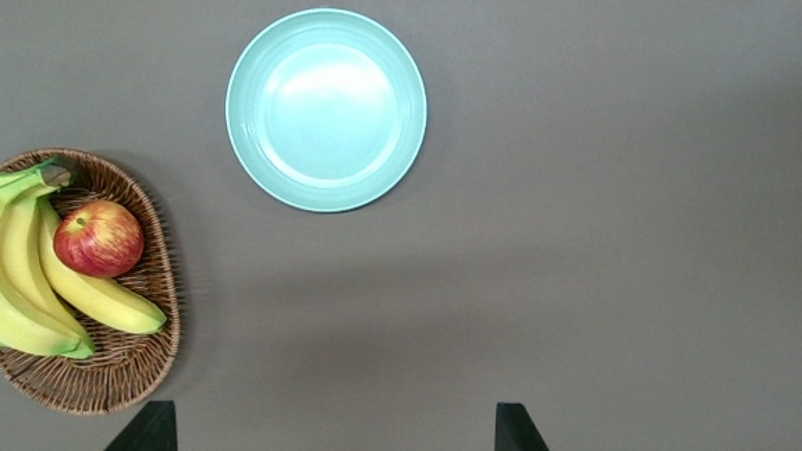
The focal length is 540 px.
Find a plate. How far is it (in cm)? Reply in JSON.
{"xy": [326, 103], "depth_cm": 54.6}
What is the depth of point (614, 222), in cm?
56.7
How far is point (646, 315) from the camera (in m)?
0.578
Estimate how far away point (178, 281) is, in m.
0.574
